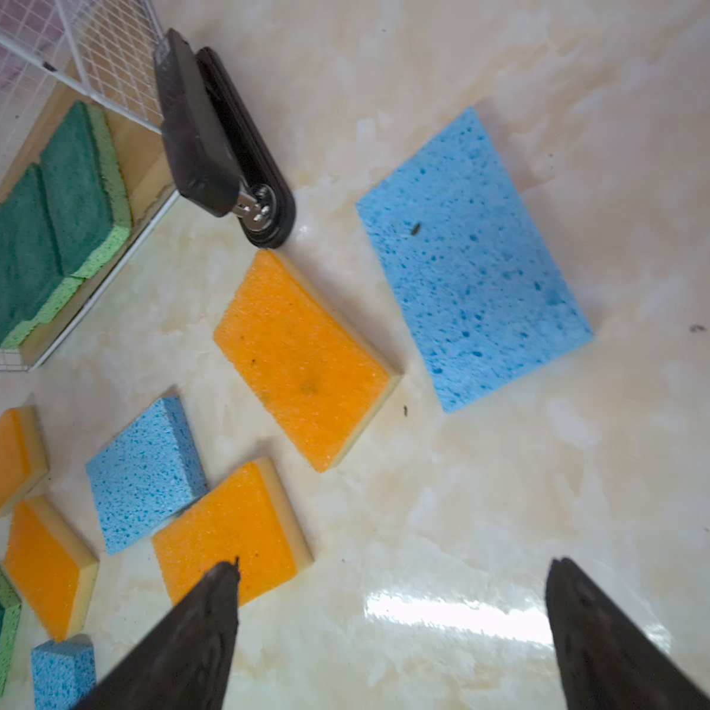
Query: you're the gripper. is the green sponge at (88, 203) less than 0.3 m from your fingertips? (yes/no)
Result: No.
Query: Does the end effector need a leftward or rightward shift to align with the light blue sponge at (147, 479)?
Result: Pretty sure it's left.
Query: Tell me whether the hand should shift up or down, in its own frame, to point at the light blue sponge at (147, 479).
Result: It's down in the gripper's frame.
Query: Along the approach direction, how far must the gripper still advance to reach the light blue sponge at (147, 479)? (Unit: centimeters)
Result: Around 17.1 cm to go.
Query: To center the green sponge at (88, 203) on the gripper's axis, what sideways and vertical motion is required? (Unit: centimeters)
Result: To center the green sponge at (88, 203) on the tool axis, the gripper moves 23.1 cm to the left and 4.9 cm up.
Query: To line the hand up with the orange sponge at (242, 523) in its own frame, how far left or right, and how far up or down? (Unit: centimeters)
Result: Go 9.1 cm to the left and 11.2 cm down.
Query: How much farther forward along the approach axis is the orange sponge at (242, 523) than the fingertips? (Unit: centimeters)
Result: Around 11.8 cm forward.
